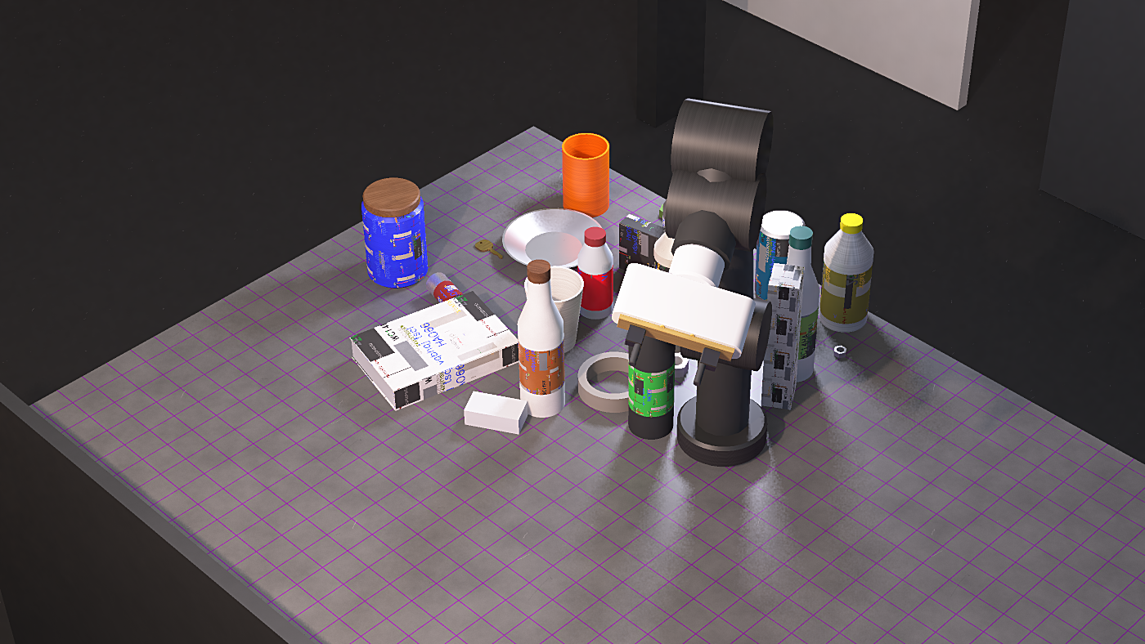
Estimate the actual length of the book. Answer in m. A rough figure will do. Answer: ~0.2 metres
Where along the depth axis is the book, counting from the camera? Answer in m. A rough figure will do. Answer: ~2.8 metres
